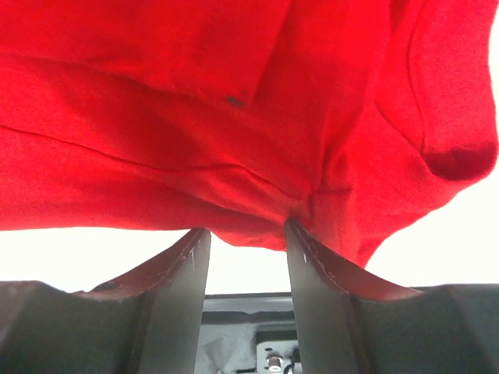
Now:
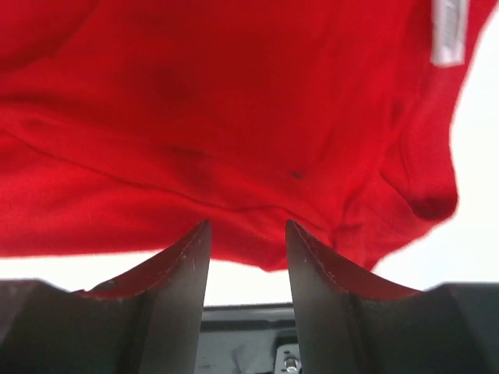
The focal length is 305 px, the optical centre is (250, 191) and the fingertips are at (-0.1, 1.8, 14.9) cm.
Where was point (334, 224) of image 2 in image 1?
[310, 185]
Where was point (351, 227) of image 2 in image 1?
[335, 191]
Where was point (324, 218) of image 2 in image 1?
[298, 179]
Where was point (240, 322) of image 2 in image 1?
[212, 315]
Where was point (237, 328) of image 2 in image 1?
[209, 321]
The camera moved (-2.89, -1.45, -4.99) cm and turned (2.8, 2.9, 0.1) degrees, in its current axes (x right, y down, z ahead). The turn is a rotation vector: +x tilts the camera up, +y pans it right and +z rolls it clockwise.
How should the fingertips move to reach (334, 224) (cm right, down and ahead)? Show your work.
In image 1: (310, 185)
Lens distortion: small
Without the rotation = (310, 185) rotated by (-2.8, -2.9, -0.1) degrees = (294, 200)
Disparity in x = 294 - 334 = -40 px
Pixels from centre = 294 - 250 = 44 px
Depth = (focal length * move right - pixels from centre * move ahead) / disparity = (305 * (-2.89) - 44 * (-4.99)) / (-40) = (-881.45 - (-219.56)) / (-40) = -661.89 / (-40) = 16.5 cm
Right of the camera = (x - centre x) * depth / focal length = (334 - 250) * 16.5 / 305 = 4.5 cm
Down from the camera = (y - centre y) * depth / focal length = (224 - 191) * 16.5 / 305 = 1.8 cm
From the fingertips = (right, down, depth) - fingertips = (4.5, 1.8, 16.5) - (-0.1, 1.8, 14.9) = (4.6, 0.0, 1.6) cm
Between the fingers? maybe
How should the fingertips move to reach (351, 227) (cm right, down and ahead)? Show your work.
In image 1: (335, 191)
Lens distortion: small
Without the rotation = (335, 191) rotated by (-2.8, -2.9, -0.1) degrees = (319, 206)
Disparity in x = 319 - 351 = -32 px
Pixels from centre = 319 - 250 = 69 px
Depth = (focal length * move right - pixels from centre * move ahead) / disparity = (305 * (-2.89) - 69 * (-4.99)) / (-32) = (-881.45 - (-344.31)) / (-32) = -537.14 / (-32) = 16.8 cm
Right of the camera = (x - centre x) * depth / focal length = (351 - 250) * 16.8 / 305 = 5.6 cm
Down from the camera = (y - centre y) * depth / focal length = (227 - 191) * 16.8 / 305 = 2.0 cm
From the fingertips = (right, down, depth) - fingertips = (5.6, 2.0, 16.8) - (-0.1, 1.8, 14.9) = (5.7, 0.2, 1.9) cm
Between the fingers? no
